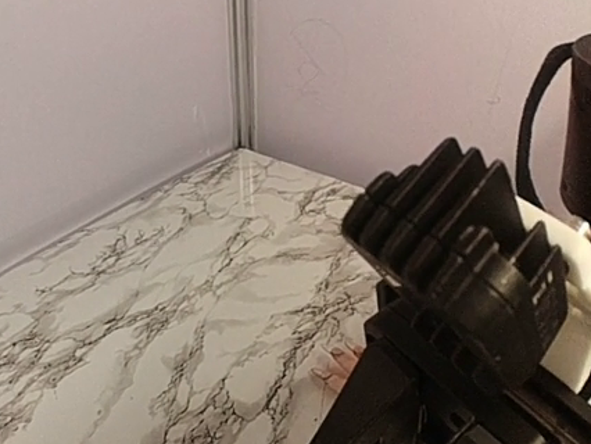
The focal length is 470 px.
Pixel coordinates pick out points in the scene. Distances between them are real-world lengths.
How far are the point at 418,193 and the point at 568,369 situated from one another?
82 millimetres

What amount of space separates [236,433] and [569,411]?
1.044ft

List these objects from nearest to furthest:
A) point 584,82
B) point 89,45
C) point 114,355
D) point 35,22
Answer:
point 584,82 → point 114,355 → point 35,22 → point 89,45

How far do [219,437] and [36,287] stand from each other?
318mm

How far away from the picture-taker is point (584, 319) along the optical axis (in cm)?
9.6

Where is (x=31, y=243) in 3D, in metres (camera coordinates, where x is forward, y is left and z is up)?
(0.592, 0.374, -0.028)

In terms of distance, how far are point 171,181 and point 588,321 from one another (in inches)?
28.25

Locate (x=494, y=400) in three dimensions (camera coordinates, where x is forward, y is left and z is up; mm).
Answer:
(116, -56, -49)

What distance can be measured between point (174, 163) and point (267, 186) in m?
0.175

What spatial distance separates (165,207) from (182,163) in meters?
0.142

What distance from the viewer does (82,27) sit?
556 millimetres

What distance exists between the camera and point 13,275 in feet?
1.756

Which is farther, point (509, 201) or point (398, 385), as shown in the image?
point (398, 385)

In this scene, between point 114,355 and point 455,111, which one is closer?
point 114,355

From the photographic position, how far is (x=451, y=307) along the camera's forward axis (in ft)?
0.212

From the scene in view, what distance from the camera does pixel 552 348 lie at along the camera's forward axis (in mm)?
112

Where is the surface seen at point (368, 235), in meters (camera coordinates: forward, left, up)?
(0.075, -0.012, -0.002)

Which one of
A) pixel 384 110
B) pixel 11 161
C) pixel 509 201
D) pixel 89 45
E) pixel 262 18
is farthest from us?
pixel 262 18

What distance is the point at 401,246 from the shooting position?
7.0 centimetres

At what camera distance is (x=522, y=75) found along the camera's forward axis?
0.565 m

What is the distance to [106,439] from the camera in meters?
0.355

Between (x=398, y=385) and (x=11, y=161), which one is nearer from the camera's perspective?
(x=398, y=385)

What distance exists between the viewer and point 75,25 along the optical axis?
0.547 meters
